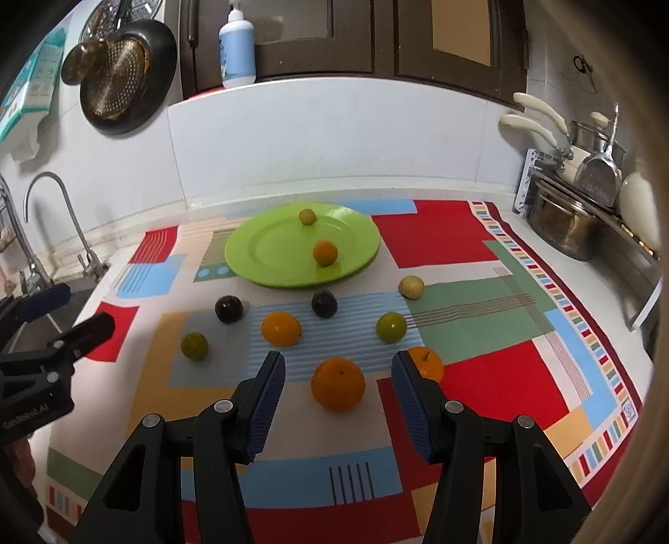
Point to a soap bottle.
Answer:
[237, 50]

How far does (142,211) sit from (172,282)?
22.8 centimetres

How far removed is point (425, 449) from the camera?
0.216 feet

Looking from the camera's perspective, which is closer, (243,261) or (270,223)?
(243,261)

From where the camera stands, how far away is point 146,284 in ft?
1.01

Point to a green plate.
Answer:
(267, 250)

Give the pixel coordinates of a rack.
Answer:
(631, 234)

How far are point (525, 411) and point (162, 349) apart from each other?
36.6 centimetres

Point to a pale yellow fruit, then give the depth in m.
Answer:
(411, 287), 0.268 m

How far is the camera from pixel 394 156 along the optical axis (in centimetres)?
41.3

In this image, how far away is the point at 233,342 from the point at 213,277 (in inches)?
4.74

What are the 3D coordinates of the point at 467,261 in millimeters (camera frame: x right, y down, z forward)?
(185, -37, 336)

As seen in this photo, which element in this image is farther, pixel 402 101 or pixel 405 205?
pixel 405 205

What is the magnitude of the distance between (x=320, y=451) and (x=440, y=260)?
0.28 meters

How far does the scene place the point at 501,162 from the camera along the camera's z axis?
1.411 ft

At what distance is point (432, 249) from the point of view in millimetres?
358

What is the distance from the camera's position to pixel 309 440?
16.7 centimetres

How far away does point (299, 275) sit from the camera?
11.66 inches

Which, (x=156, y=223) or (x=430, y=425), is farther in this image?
(x=156, y=223)

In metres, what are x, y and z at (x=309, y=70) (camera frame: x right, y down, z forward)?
(-0.052, -0.389, 0.339)

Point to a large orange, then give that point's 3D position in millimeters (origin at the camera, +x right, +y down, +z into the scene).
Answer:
[338,384], at (0, 68, 171)

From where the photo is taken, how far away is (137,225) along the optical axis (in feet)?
1.28

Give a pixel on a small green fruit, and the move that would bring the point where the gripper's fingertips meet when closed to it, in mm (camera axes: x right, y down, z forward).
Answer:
[307, 216], offset (-50, -147, 265)
